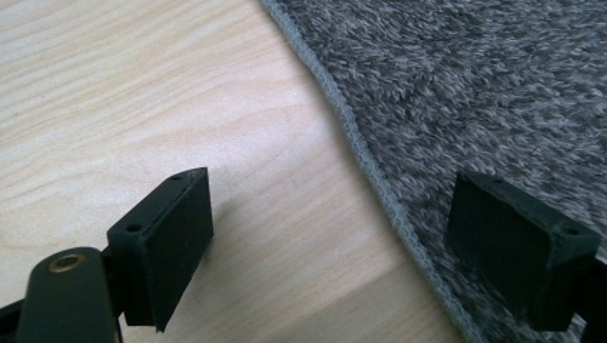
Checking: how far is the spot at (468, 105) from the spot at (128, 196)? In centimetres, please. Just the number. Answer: 12.2
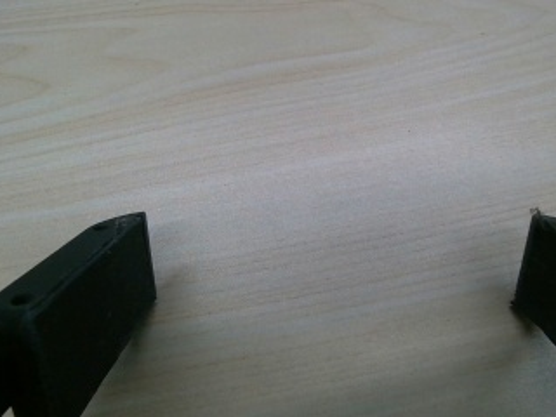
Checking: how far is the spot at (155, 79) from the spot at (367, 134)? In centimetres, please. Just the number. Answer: 7.8
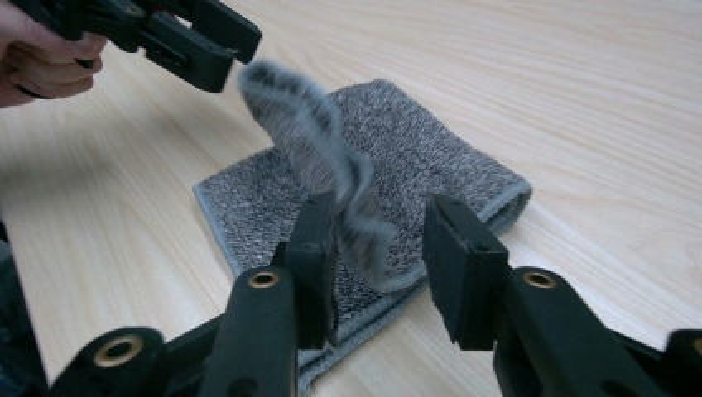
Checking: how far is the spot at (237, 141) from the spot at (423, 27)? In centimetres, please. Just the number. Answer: 20.1
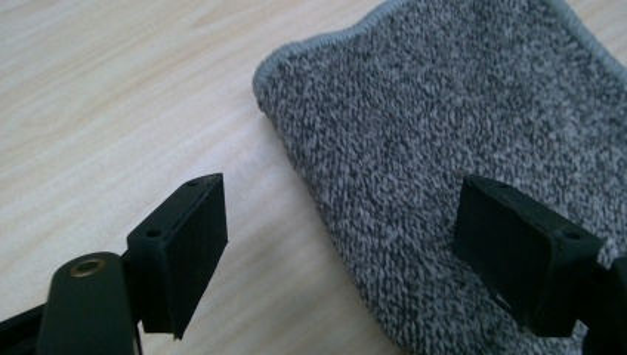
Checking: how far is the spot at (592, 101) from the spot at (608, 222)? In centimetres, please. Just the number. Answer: 5.1
